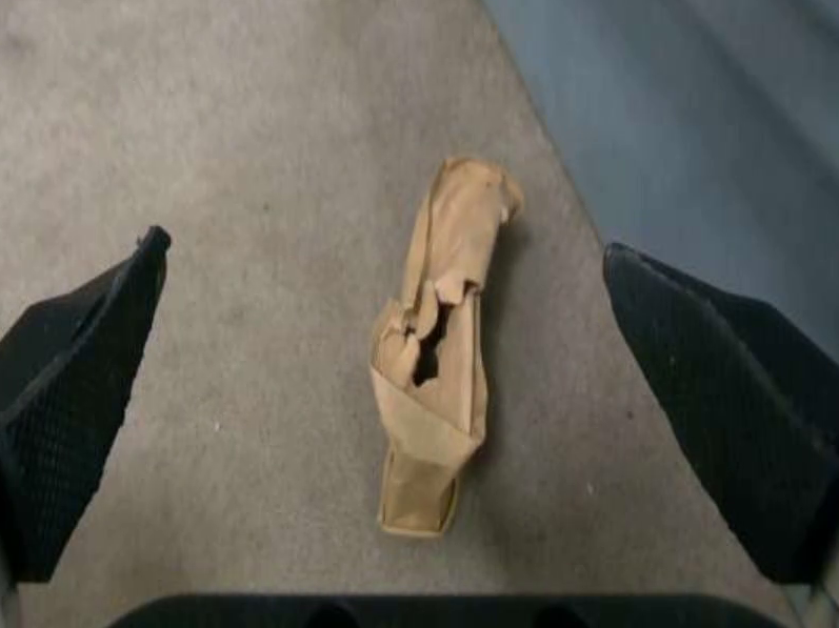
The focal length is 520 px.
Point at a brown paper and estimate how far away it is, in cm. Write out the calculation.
Location: (433, 392)
Edge pixels: (373, 336), (480, 353)
Size in the image = sqrt((480 - 373)**2 + (353 - 336)**2) = 108 px
Physical size ~ 5.8 cm
Depth = focal length * physical size / size in the image = 520 * 5.8 / 108 = 27.9 cm
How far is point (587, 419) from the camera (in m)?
0.297
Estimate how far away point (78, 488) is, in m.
0.085
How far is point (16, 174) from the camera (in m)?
0.482
